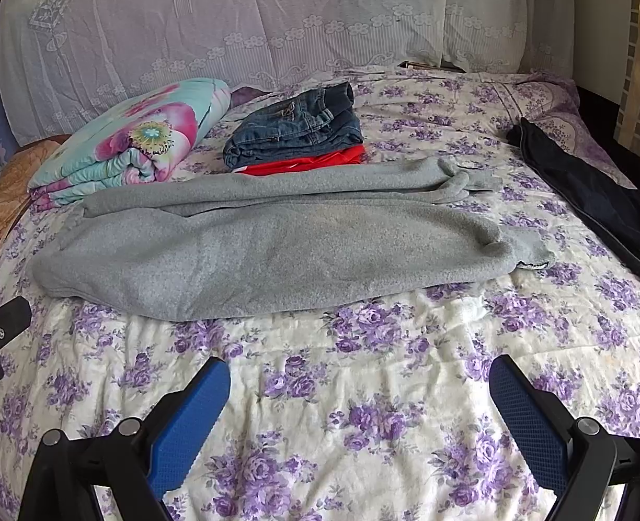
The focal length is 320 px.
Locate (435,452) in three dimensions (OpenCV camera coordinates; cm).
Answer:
(7.6, 13.3, 18.3)

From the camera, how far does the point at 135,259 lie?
0.338m

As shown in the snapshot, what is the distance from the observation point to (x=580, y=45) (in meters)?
0.563

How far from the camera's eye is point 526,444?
6.9 cm

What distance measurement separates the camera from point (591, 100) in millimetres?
593

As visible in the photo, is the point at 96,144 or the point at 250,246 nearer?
the point at 250,246

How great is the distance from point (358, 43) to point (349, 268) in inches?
26.10

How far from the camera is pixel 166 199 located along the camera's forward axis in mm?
415

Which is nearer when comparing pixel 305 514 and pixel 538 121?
pixel 305 514

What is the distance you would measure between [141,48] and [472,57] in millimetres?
930

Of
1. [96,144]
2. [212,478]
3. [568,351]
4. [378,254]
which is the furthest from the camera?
[96,144]

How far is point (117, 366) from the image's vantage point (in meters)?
0.264

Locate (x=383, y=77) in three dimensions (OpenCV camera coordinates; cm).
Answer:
(14.4, -45.6, 69.6)

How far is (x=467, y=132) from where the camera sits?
633 millimetres

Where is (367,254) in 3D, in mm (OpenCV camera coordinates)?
(51, -6, 345)

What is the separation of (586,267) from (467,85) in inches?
23.02

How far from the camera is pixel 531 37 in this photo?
60.9 centimetres

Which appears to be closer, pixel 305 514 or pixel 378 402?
pixel 305 514

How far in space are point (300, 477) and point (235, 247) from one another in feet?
0.848

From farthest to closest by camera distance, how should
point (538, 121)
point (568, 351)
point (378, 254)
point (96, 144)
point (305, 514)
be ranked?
point (538, 121) → point (96, 144) → point (378, 254) → point (568, 351) → point (305, 514)

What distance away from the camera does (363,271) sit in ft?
1.054

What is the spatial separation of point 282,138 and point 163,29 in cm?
61.3

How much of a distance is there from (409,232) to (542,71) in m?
0.804
